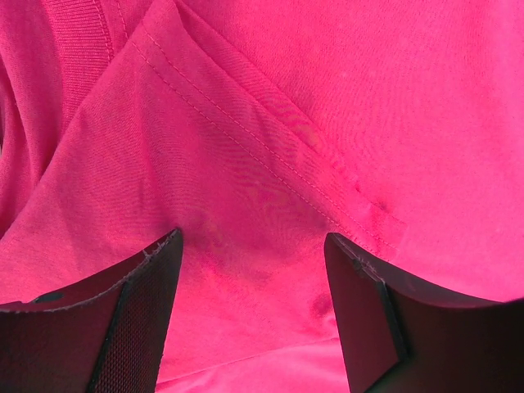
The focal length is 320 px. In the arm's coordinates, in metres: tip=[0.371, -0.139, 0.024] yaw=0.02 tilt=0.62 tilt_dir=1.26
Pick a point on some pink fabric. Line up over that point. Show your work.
Pink fabric: at (259, 126)
Spot straight below the gripper: (253, 233)
Offset right in the picture ≈ 0.003 m
Offset up in the picture ≈ 0.050 m
Picture right, in the arm's axes = (cos(yaw), sin(yaw)) = (cos(0.02), sin(0.02)) = (1.000, 0.020)
Picture up, in the arm's axes = (-sin(yaw), cos(yaw)) = (-0.020, 1.000)
Move = offset right × picture right + offset up × picture up = 0.003 × (1.000, 0.020) + 0.050 × (-0.020, 1.000) = (0.002, 0.050) m
Target = tip + move = (0.371, -0.139) + (0.002, 0.050) = (0.373, -0.089) m
Length of the move = √(0.002² + 0.050²) = 0.050 m
Already lined up (within 0.02 m)? 0.050 ≥ 0.02, so no
